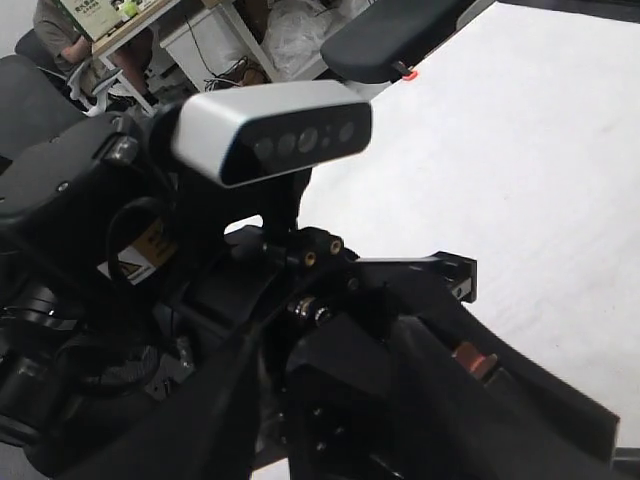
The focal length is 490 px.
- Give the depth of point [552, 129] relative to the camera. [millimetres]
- ~451 millimeters
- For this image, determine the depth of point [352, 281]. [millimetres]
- ~147 millimeters
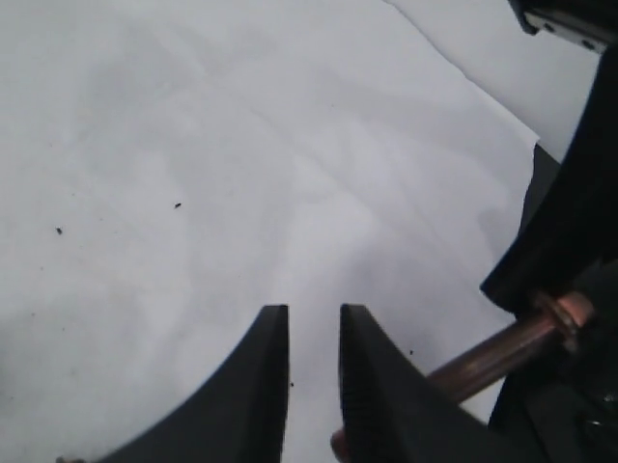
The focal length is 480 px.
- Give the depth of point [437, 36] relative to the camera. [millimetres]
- ~605 millimeters
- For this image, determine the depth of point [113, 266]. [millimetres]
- ~236 millimeters
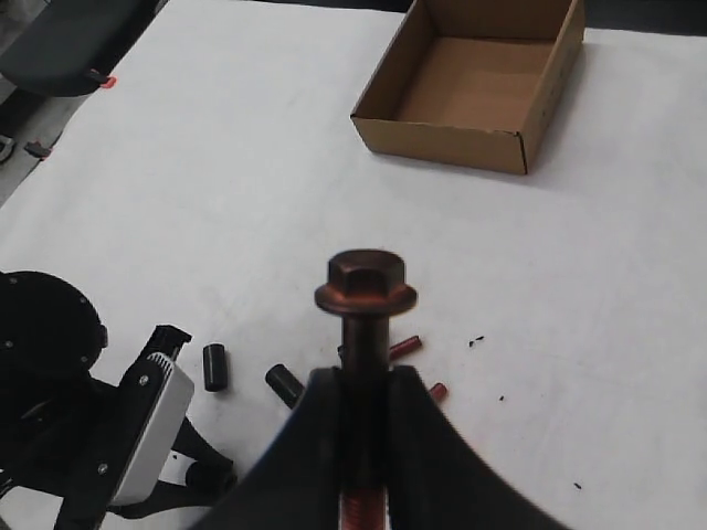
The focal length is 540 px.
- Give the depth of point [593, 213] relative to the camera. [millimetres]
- ~400 millimeters
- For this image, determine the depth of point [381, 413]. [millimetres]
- ~101 millimeters
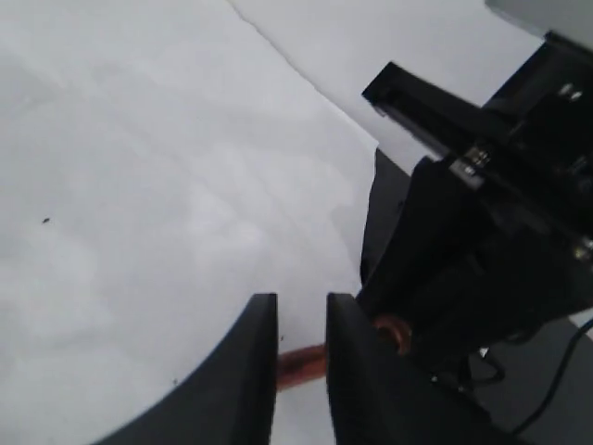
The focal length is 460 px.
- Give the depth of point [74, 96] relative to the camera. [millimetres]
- ~333 millimeters
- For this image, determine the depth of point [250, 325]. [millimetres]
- ~96 millimeters
